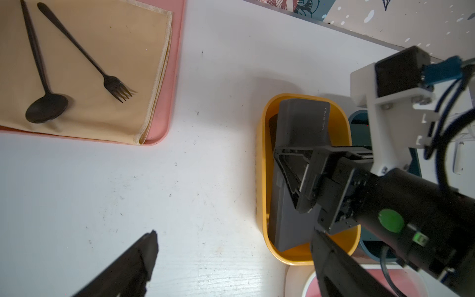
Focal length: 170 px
Input: You're trying to reach the black spoon. Move left or right? Return JSON.
Output: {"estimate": "left"}
Input: How far is the fork from the end effector fingertips, in millimeters? Return JSON.
Output: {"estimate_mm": 297}
Input: Does the direction the gripper faces take it within 40 mm of the held case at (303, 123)? Return JSON.
Output: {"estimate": false}
